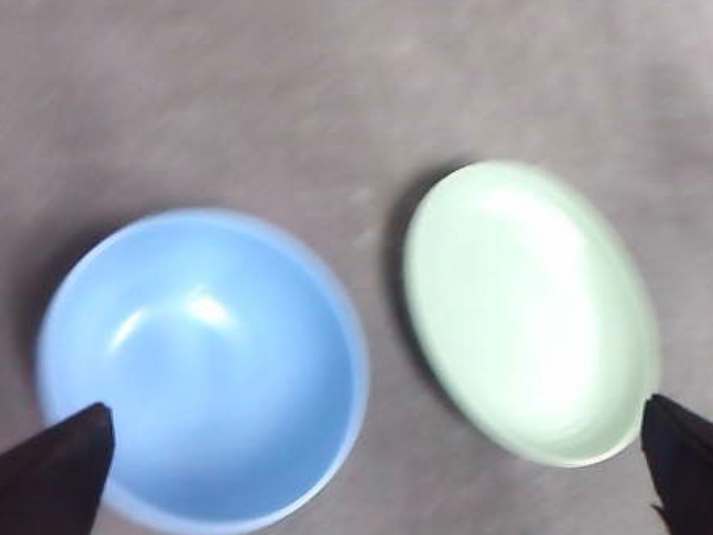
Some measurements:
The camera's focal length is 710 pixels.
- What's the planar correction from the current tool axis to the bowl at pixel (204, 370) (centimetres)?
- Left 8.8 cm / down 10.9 cm.
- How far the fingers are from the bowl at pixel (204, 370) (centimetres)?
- ~24.6 cm.
